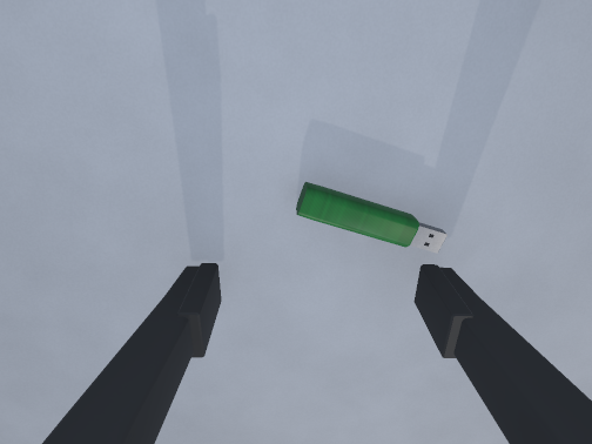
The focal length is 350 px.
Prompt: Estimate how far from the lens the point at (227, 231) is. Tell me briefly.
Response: Depth: 12.9 centimetres.

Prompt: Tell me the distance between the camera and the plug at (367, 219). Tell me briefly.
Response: About 11.9 centimetres from the camera.

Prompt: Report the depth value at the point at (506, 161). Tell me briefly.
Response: Looks like 12.3 centimetres.

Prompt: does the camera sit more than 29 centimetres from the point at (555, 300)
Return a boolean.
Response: False

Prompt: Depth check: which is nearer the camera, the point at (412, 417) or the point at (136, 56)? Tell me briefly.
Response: The point at (136, 56) is in front.

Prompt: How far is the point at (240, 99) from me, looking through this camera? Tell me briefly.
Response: The point at (240, 99) sits about 11.1 centimetres away.

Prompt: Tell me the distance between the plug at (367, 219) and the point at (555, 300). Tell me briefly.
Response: About 9.8 centimetres apart.

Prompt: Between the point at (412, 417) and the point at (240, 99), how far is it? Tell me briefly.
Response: About 16.9 centimetres apart.

